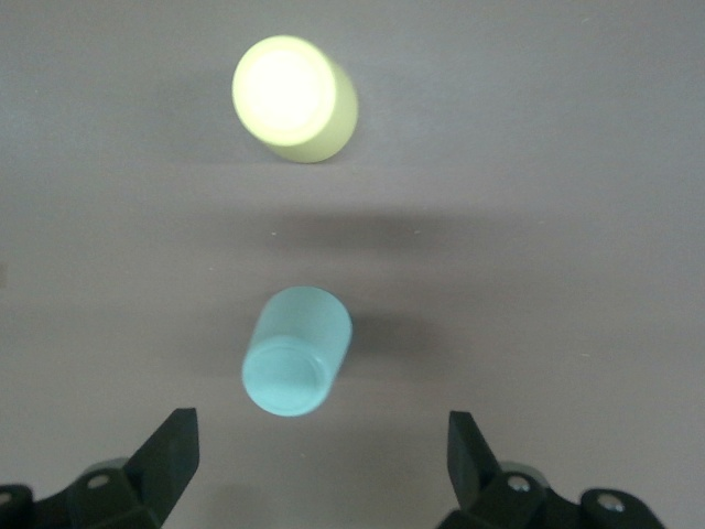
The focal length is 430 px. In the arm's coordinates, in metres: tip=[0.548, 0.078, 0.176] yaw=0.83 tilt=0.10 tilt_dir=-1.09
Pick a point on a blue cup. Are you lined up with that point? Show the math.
Blue cup: at (302, 335)
Where the gripper would land: (347, 294)
Offset right in the image ≈ -0.024 m
Offset up in the image ≈ -0.005 m
Image right, in the arm's axes = (cos(yaw), sin(yaw)) = (cos(0.83), sin(0.83)) = (0.675, 0.738)
Image up, in the arm's axes = (-sin(yaw), cos(yaw)) = (-0.738, 0.675)
Move = offset right × image right + offset up × image up = -0.024 × (0.675, 0.738) + (-0.005) × (-0.738, 0.675) = (-0.013, -0.021) m
Target = tip + move = (0.548, 0.078) + (-0.013, -0.021) = (0.535, 0.057) m
Distance to move = √((-0.013)² + (-0.021)²) = 0.025 m
Lined up (within 0.02 m)? 0.025 ≥ 0.02, so no
